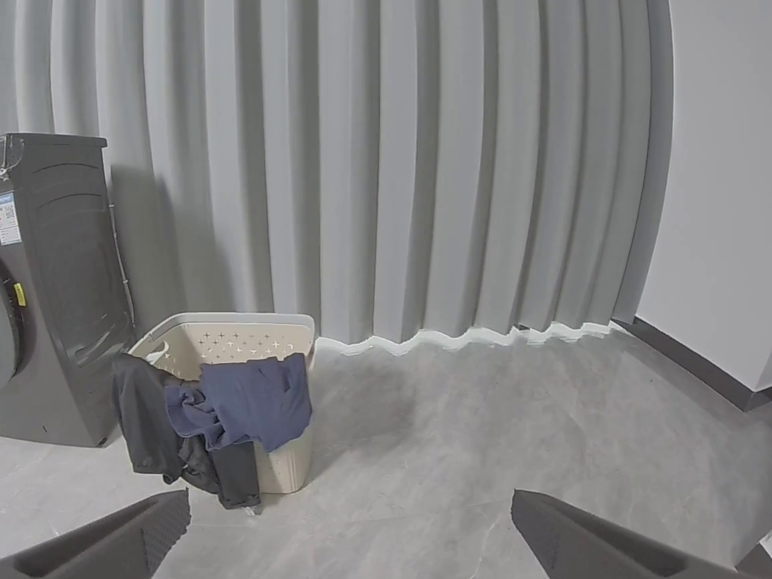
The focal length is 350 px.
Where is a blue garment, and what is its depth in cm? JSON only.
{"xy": [255, 400], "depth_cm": 53.4}
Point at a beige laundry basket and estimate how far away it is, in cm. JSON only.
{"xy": [179, 343], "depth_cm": 83.6}
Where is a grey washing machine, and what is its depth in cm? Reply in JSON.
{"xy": [27, 236], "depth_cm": 60.0}
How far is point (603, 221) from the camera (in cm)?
125.3
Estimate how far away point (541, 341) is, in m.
1.440
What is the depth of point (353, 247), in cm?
124.0
